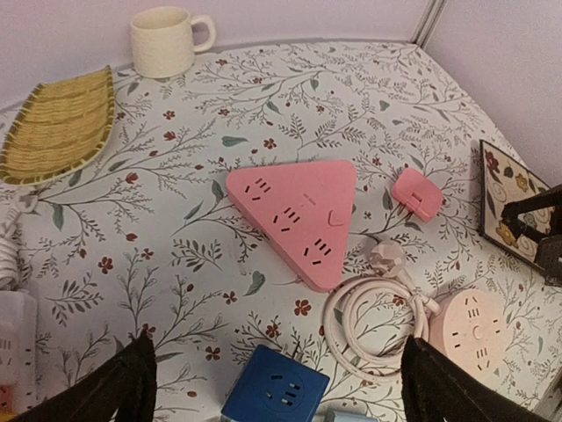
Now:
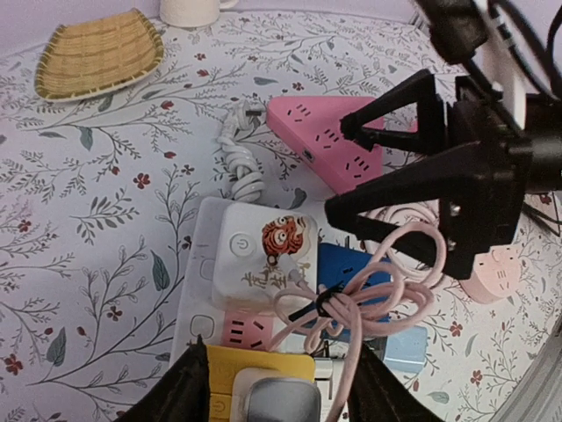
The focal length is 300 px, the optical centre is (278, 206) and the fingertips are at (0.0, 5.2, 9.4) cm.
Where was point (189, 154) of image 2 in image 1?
[149, 236]
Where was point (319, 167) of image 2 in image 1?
[278, 249]
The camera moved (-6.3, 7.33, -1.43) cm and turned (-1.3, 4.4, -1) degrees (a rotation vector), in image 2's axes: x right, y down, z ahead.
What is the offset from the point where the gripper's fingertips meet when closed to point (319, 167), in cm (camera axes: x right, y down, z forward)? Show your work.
Same point in image 1: (278, 249)
Lens distortion: small
Corrected for the turn = (278, 249) rotated by (1.3, -4.4, 1) degrees = (254, 242)
Disparity in y = 242 − 167 = 75 px
Pixels from centre = 242 − 206 = 36 px
Depth = (focal length × move down − pixels from centre × move ahead) / disparity = (300 × 7.33 − 36 × (-1.43)) / 75 = (2199 − (-51.48)) / 75 = 2250.48 / 75 = 30.0 cm
Right of the camera = (x − centre x) × depth / focal length = (319 − 278) × 30.0 / 300 = 4.1 cm
Down from the camera = (y − centre y) × depth / focal length = (167 − 206) × 30.0 / 300 = -3.9 cm
Offset = (right, down, depth) − fingertips = (4.1, -3.9, 30.0) − (0.0, 5.2, 9.4) = (4.1, -9.1, 20.6) cm
Would the fingertips close on that exact spot? no
